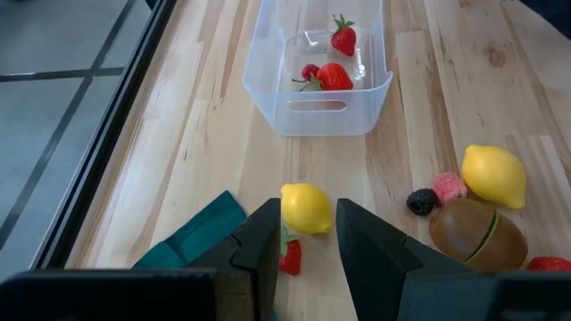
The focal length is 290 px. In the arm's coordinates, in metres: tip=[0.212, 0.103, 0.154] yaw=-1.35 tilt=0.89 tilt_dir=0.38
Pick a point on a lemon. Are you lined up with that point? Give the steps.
Lemon: pixel (305, 208)
Spot straight below the gripper: (338, 280)
Error right in the picture ≈ -0.023 m
Error up in the picture ≈ 0.056 m
Picture right, in the arm's axes = (cos(yaw), sin(yaw)) = (cos(-1.35), sin(-1.35)) = (0.219, -0.976)
Picture up, in the arm's axes = (-sin(yaw), cos(yaw)) = (0.976, 0.219)
Move = error right · picture right + error up · picture up = -0.023 · (0.219, -0.976) + 0.056 · (0.976, 0.219) = (0.050, 0.035) m
Target = tip + move = (0.212, 0.103) + (0.050, 0.035) = (0.262, 0.138) m
Length of the move = √(0.050² + 0.035²) = 0.061 m
Lined up (within 0.02 m)? 0.061 ≥ 0.02, so no
